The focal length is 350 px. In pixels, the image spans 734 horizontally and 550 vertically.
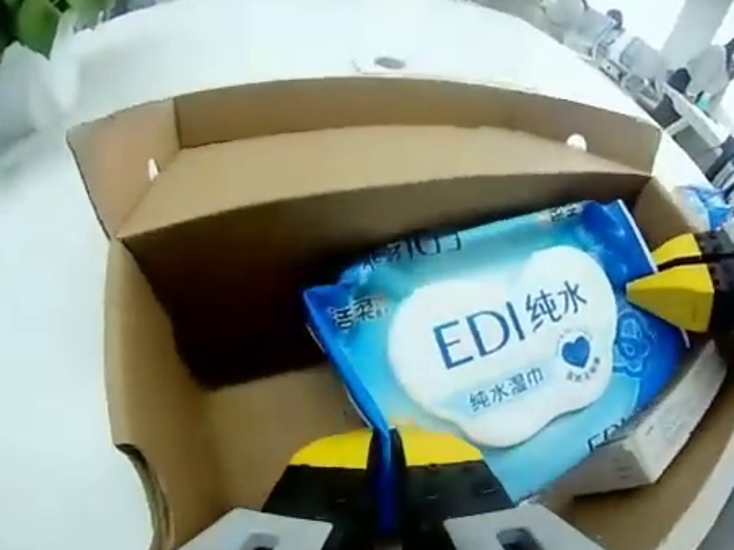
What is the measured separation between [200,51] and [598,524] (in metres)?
0.586

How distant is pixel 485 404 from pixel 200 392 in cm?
12.0

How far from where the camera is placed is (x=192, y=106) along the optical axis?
0.636ft

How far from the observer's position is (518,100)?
0.270m

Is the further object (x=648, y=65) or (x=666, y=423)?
(x=648, y=65)

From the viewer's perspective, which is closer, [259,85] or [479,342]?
[479,342]

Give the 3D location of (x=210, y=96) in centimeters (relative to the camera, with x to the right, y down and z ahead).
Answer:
(-11.0, -12.2, 19.6)

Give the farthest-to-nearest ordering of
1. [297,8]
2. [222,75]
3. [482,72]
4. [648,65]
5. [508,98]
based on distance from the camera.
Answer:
1. [648,65]
2. [297,8]
3. [482,72]
4. [222,75]
5. [508,98]

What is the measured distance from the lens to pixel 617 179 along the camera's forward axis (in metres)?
0.159

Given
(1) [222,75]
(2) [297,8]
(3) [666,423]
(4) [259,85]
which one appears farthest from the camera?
(2) [297,8]

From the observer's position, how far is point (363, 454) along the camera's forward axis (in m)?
0.090

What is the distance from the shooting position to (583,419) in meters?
0.116

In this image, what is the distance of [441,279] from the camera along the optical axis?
13.4 centimetres

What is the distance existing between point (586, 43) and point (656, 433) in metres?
3.428

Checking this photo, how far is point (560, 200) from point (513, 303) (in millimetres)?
71

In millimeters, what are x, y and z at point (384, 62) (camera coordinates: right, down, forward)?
(19, -266, 371)

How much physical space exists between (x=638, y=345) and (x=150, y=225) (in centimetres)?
20.6

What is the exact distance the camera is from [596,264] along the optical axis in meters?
0.141

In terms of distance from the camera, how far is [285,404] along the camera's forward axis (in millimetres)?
151

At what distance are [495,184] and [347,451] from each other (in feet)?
0.375

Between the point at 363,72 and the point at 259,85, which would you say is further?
the point at 363,72

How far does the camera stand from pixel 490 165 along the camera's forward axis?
13.8cm

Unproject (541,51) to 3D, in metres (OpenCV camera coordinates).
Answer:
(0.393, -0.520, 0.592)
